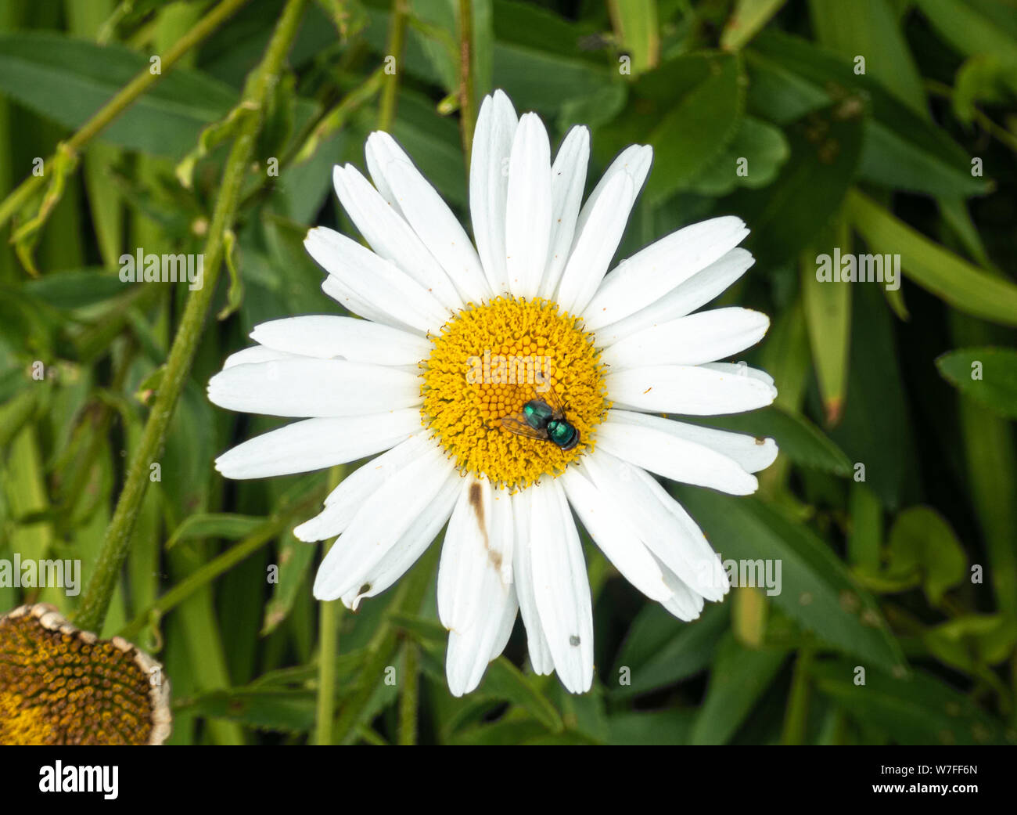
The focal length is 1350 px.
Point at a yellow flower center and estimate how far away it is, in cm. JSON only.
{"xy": [507, 383], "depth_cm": 17.7}
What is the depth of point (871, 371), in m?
0.263
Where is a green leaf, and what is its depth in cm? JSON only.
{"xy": [885, 131], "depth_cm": 24.8}
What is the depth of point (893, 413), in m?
0.260
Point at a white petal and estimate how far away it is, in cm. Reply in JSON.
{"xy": [314, 387], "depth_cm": 17.5}
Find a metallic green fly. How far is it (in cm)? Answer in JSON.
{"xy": [543, 420], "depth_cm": 17.6}
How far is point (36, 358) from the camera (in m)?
0.214
